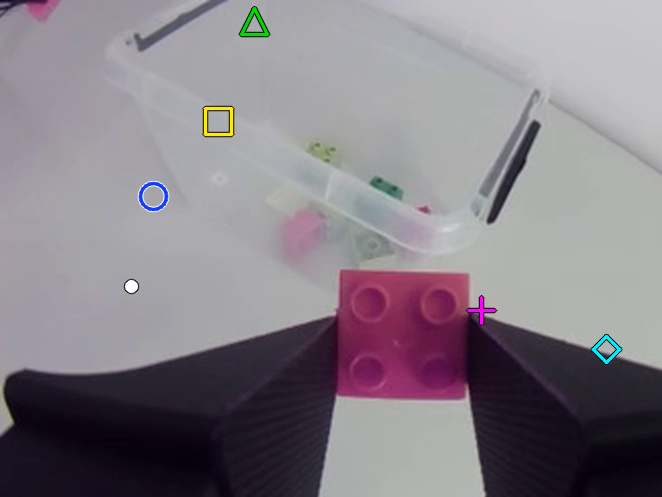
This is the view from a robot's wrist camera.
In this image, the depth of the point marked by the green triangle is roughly 38.7 centimetres.
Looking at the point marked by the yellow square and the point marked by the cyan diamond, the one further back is the point marked by the cyan diamond.
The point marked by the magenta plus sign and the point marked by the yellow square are 26.4 centimetres apart.
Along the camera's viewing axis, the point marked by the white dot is 38.0 centimetres out.
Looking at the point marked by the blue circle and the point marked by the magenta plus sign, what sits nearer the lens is the point marked by the magenta plus sign.
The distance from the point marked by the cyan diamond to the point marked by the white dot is 42.6 centimetres.
